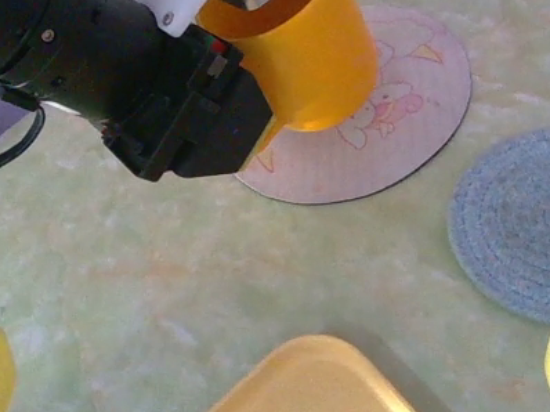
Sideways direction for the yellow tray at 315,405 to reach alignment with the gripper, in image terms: left.
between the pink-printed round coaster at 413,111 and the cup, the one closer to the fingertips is the cup.
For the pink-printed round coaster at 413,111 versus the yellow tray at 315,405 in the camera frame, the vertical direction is up.
